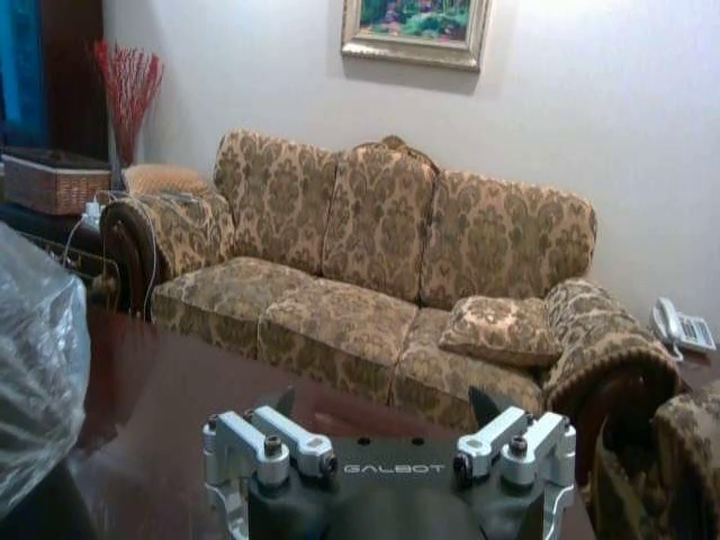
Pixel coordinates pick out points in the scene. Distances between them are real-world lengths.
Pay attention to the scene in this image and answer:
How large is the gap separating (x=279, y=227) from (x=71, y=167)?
1125 millimetres

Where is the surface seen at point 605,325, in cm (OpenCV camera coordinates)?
(80.1, 12.9, 119.5)

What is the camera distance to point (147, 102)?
2499 millimetres

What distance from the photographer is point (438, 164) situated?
2.099 m

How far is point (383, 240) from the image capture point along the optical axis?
6.237 ft

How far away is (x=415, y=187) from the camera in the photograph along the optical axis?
6.154 feet

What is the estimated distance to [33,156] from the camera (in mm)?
1963

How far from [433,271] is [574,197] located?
0.692 m

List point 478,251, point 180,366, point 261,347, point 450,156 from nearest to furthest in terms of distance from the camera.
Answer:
point 180,366, point 261,347, point 478,251, point 450,156

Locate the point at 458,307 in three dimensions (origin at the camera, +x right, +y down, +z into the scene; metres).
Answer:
(0.421, 0.111, 1.607)

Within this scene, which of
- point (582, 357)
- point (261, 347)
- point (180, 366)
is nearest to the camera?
point (180, 366)

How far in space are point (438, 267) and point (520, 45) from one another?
977 millimetres

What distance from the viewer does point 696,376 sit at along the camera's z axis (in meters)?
1.451

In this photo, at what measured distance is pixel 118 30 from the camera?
2.543 m

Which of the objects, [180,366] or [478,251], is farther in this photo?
[478,251]

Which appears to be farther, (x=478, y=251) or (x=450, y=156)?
(x=450, y=156)

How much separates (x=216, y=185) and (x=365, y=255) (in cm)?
94.4

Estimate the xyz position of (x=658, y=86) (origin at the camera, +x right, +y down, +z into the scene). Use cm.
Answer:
(143.4, -68.0, 175.9)

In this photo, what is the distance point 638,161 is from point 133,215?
2427mm

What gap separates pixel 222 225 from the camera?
203.7cm

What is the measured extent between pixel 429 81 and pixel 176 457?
186.7 centimetres

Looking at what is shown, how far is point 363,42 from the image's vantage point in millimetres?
2101

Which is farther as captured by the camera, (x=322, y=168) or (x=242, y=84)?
(x=242, y=84)
